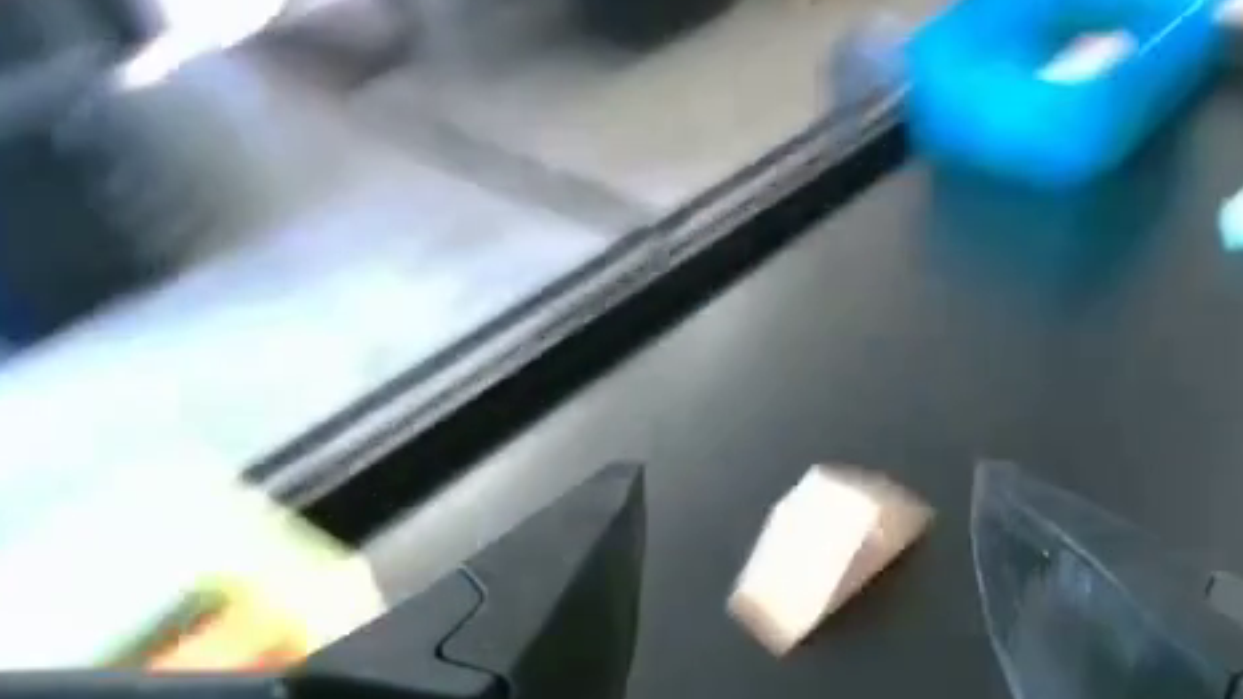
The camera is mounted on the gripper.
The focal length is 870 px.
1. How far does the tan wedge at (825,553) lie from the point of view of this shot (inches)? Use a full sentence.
The tan wedge at (825,553) is at a depth of 10.7 in.
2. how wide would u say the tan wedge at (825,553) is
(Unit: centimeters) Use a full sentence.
A gripper closing on the tan wedge at (825,553) needs an opening of about 4.0 cm.
